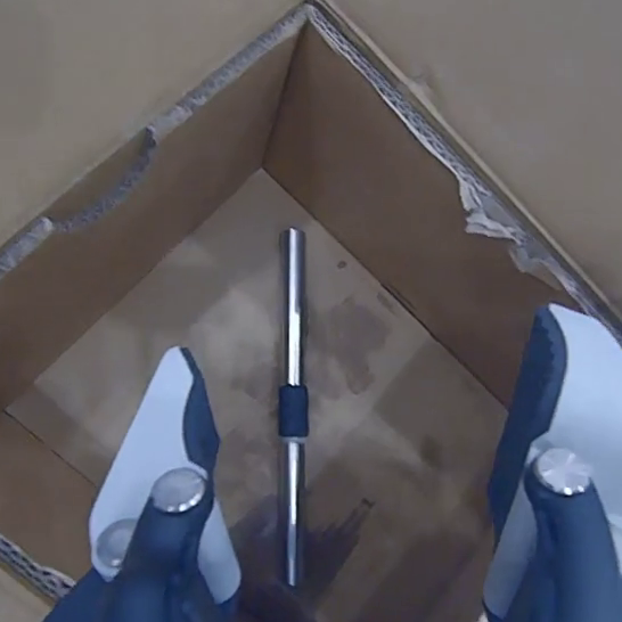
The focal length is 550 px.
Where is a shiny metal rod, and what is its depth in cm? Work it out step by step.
Pixel: (292, 397)
Edge pixels: (293, 228), (293, 587)
Size in the image = 587 - 228 = 359 px
Real size: about 22.2 cm
Distance = focal length * real size / size in the image = 550 * 22.2 / 359 = 34.0 cm
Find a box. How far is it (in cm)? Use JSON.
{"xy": [14, 83], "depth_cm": 17.2}
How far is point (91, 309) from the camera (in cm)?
30.5
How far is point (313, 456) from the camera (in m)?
0.357
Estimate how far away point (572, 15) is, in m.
0.210
